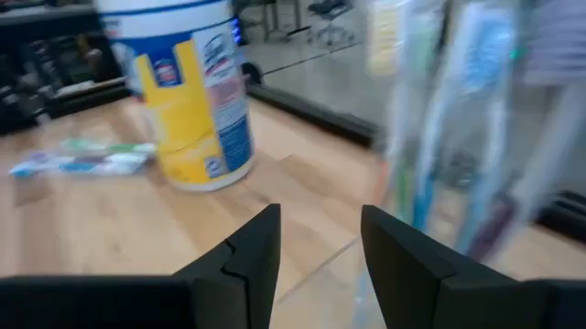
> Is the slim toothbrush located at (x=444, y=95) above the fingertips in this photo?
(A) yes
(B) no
(A)
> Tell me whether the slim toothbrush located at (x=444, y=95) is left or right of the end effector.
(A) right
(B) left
(A)
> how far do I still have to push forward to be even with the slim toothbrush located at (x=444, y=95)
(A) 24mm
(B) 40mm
(A)
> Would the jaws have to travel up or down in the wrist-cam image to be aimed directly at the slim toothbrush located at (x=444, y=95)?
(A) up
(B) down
(A)
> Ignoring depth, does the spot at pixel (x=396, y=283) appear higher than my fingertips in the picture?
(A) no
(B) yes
(A)
